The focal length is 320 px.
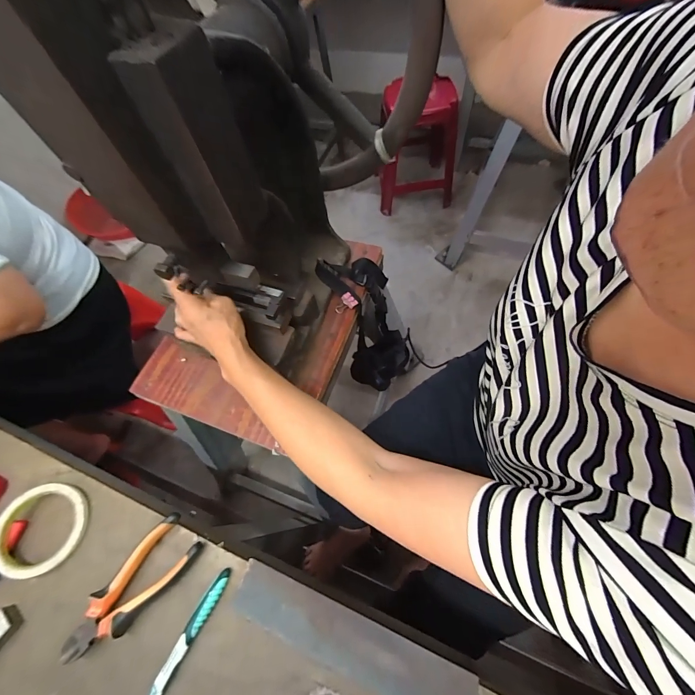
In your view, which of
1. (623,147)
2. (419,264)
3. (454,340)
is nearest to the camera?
(623,147)

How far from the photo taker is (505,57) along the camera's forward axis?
322 millimetres

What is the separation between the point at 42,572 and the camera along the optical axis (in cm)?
36.3

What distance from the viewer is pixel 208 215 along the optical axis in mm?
302

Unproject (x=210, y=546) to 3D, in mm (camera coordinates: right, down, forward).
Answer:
(-161, 233, 372)

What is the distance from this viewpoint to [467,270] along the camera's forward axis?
4.399ft

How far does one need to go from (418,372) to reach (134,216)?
96.7 centimetres

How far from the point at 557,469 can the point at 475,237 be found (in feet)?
3.913

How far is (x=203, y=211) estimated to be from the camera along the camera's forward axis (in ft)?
0.976

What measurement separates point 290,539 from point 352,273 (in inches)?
23.16

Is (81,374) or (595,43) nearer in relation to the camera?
(595,43)

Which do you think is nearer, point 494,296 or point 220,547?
point 220,547

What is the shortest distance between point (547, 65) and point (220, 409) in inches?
22.18

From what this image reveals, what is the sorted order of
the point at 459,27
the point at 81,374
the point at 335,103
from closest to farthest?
1. the point at 459,27
2. the point at 335,103
3. the point at 81,374

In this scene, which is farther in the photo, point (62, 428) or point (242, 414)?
point (62, 428)

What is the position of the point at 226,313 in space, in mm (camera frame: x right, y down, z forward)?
(-144, -42, 376)

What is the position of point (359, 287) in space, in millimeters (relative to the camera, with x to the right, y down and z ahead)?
(21, -107, 556)

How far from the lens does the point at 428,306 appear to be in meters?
1.272

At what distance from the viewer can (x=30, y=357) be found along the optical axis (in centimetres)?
72.7

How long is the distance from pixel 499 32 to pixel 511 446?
399 millimetres

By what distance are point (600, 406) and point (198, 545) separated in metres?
0.416

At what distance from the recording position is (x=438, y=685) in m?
0.297

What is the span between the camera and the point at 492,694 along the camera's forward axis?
29.7 cm
